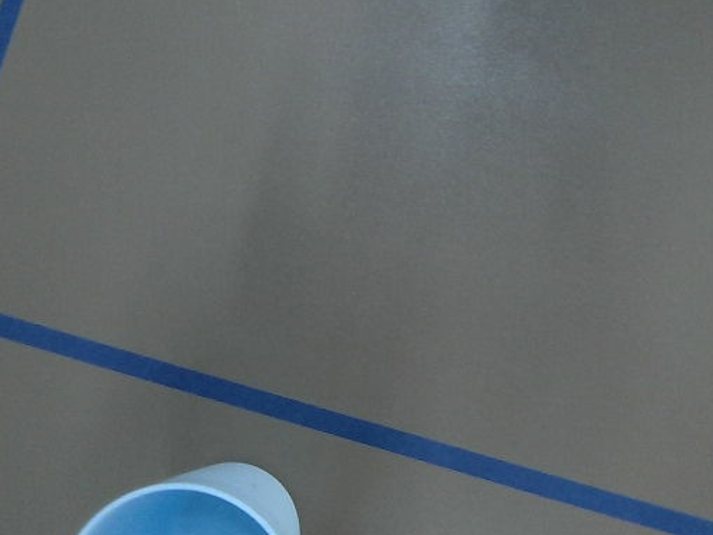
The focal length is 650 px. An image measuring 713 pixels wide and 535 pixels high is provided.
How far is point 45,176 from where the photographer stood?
29.1 centimetres

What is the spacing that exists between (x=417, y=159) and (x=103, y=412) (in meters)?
0.18

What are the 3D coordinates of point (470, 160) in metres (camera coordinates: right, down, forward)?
(0.051, -0.047, 0.286)

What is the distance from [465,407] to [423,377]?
2.3 cm

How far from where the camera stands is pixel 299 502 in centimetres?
27.8

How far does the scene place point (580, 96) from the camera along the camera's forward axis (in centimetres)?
28.6

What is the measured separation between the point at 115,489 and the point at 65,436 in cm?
3.2

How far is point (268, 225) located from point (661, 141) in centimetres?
17.7

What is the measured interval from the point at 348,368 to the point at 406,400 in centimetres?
2.9

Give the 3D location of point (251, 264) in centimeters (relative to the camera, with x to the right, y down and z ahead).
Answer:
(-4.6, -0.1, 28.6)

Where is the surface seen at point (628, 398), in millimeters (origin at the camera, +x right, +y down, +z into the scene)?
(118, 57, 277)

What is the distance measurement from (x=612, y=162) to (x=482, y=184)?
5.8 cm

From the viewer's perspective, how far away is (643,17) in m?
0.29

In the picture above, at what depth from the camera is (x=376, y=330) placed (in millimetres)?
282

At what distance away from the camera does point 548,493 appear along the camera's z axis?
10.84 inches

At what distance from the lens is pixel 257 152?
0.29 meters

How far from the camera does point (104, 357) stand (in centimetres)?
28.5

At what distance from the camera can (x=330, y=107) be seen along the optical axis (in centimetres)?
28.9
